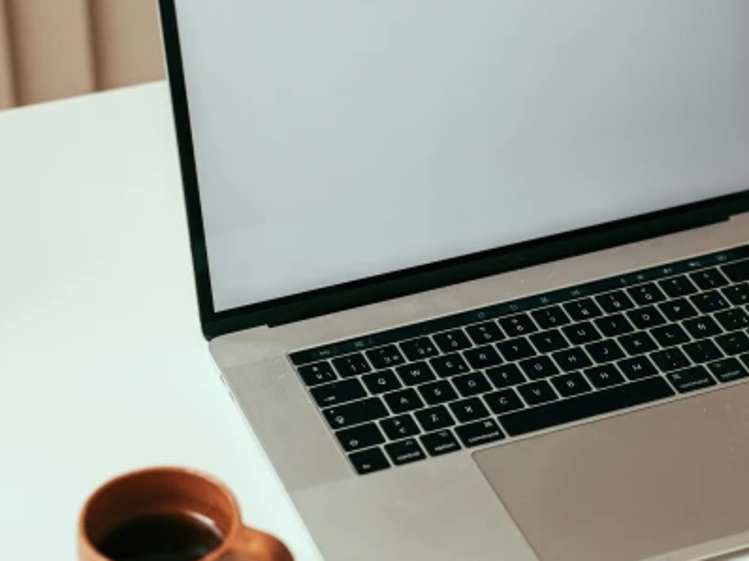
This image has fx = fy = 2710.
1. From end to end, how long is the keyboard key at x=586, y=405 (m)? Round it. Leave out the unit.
0.1
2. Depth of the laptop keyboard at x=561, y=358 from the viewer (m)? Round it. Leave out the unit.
1.4
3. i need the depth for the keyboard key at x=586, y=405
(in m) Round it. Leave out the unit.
1.4
